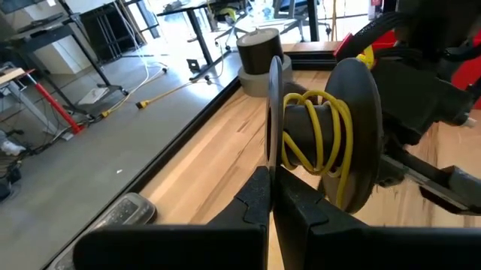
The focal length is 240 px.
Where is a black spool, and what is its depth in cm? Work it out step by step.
Location: (259, 47)
Opposite edges: (256, 30), (265, 73)
Apparent size = √((265 − 256)² + (73 − 30)²) = 44 px
Physical size ≈ 10.8 cm
Distance = focal length × physical size ÷ apparent size = 240 × 10.8 ÷ 44 = 58.9 cm
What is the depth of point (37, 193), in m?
1.910
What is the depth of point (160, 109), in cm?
242.4
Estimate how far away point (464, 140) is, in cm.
35.4
